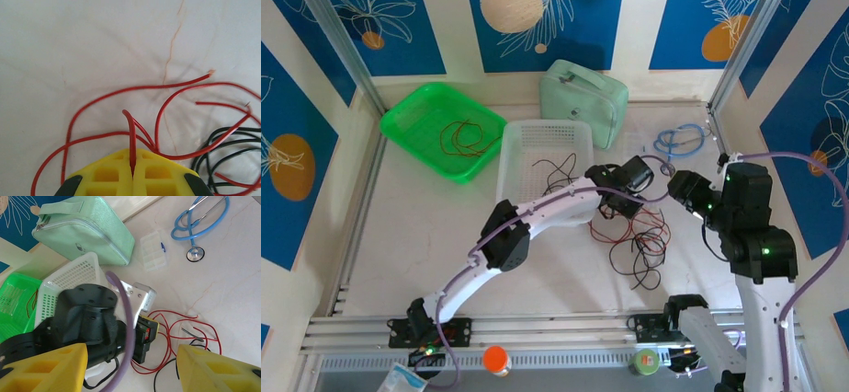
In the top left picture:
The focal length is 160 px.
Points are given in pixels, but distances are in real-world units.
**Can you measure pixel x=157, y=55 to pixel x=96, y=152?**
10.6 centimeters.

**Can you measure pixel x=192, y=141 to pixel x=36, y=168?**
14.3 centimeters.

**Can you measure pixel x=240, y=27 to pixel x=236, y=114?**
8.9 centimeters.

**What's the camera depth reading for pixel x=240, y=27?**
16.3 centimeters.

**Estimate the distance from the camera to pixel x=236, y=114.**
15.8 centimeters.

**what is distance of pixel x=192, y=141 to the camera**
15.2 centimeters.

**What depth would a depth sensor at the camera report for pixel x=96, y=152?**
14.3 centimeters.

